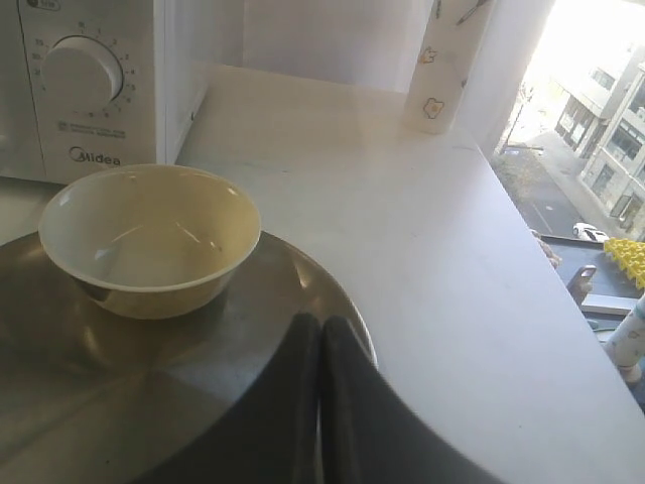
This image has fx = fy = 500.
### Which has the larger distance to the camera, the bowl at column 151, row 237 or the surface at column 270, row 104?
the surface at column 270, row 104

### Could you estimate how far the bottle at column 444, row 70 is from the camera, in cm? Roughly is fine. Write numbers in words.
sixty centimetres

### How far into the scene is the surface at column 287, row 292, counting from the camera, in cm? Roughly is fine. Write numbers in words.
thirty-four centimetres

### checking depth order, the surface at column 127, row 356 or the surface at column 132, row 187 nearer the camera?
the surface at column 127, row 356

